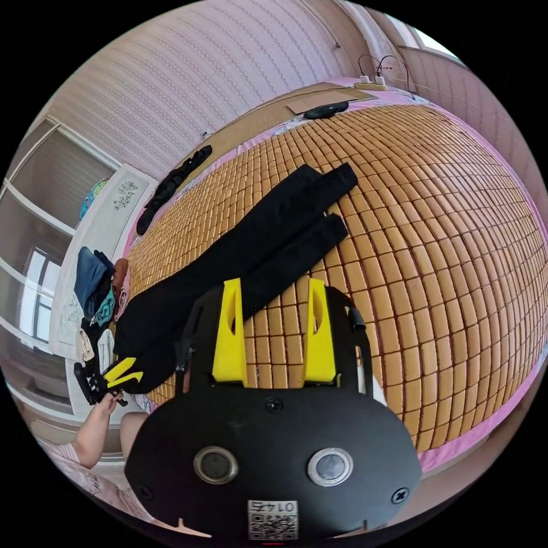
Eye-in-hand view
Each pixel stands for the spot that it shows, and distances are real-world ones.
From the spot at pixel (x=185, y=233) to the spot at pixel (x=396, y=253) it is 57.5 cm.
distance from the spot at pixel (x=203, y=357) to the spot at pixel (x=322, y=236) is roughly 22.5 cm
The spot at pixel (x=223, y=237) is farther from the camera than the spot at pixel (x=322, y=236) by 11.0 cm.
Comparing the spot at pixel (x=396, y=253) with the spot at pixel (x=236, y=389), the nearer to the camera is the spot at pixel (x=236, y=389).
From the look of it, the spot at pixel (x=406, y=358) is 13.9 cm from the camera.
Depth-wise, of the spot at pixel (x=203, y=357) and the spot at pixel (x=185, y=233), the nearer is the spot at pixel (x=203, y=357).
